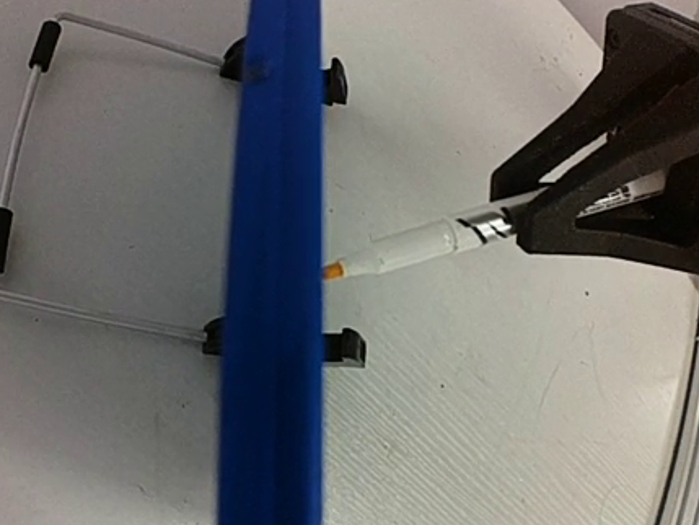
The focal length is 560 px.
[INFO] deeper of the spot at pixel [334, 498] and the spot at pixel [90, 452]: the spot at pixel [334, 498]
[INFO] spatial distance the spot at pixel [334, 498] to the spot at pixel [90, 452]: 11cm
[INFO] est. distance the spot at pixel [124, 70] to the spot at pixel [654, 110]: 25cm
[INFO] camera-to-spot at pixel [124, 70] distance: 26cm
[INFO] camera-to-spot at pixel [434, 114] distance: 38cm
